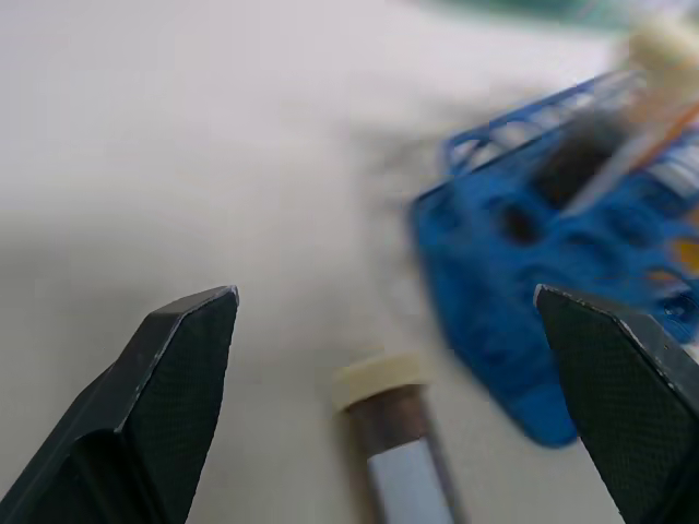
Camera distance of the spot at pixel (509, 204)?
A: 19.6 cm
B: 12.7 cm
A
camera to the spot at pixel (501, 418) distance pls
A: 49.7 cm
B: 35.1 cm
C: 24.8 cm
D: 17.5 cm
D
How far does the camera sit from the spot at pixel (641, 502)?
A: 2.1 cm
B: 6.5 cm
C: 3.7 cm
D: 11.6 cm
B
How much farther away does the spot at pixel (614, 171) sit than the spot at pixel (646, 503)?
A: 11.5 cm
B: 2.5 cm
C: 5.4 cm
A
